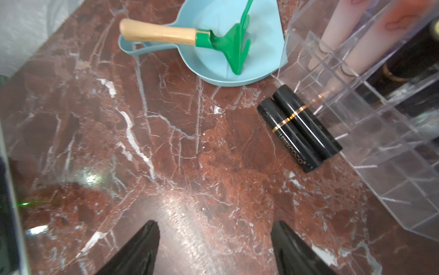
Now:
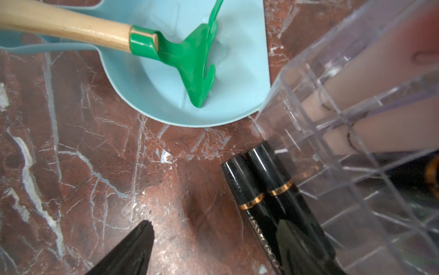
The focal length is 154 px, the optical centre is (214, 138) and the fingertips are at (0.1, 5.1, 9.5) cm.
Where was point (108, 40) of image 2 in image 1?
[183, 39]
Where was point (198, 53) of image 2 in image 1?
[234, 41]
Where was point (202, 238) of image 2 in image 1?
[246, 158]
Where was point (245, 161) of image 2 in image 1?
[273, 100]
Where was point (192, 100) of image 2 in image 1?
[233, 70]
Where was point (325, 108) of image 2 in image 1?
[323, 53]
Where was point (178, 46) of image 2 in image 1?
[221, 39]
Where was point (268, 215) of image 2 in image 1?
[292, 131]
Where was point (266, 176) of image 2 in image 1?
[287, 105]
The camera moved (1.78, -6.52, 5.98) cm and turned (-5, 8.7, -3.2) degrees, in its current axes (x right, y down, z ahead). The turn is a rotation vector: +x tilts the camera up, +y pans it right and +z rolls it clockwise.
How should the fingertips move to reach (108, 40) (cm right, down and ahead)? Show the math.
Same point in image 1: (183, 39)
Lens distortion: small
Corrected for the turn = (183, 39) rotated by (5, -8.7, 3.2) degrees = (161, 11)
Shift in x = 161 - 108 = 53 px
Pixels from centre = 161 - 214 = -53 px
Depth = (focal length * move right - pixels from centre * move ahead) / shift = (154 * 1.78 - (-53) * 5.98) / 53 = (274.12 - (-316.94)) / 53 = 591.06 / 53 = 11.2 cm
Right of the camera: about -7.7 cm
Down from the camera: about -6.6 cm
Offset = (right, down, depth) - fingertips = (-7.7, -6.6, 11.2) - (0.1, 5.1, 9.5) = (-7.8, -11.7, 1.7) cm
Is that point where the fingertips would close? no
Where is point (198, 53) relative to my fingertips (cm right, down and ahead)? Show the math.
Same point in image 1: (234, 41)
Lens distortion: small, but non-square pixels can throw off triangulation
Depth: about 12.5 cm
Right of the camera: about -1.3 cm
Down from the camera: about -6.4 cm
Offset = (right, down, depth) - fingertips = (-1.3, -6.4, 12.5) - (0.1, 5.1, 9.5) = (-1.4, -11.5, 3.0) cm
Is that point where the fingertips would close? no
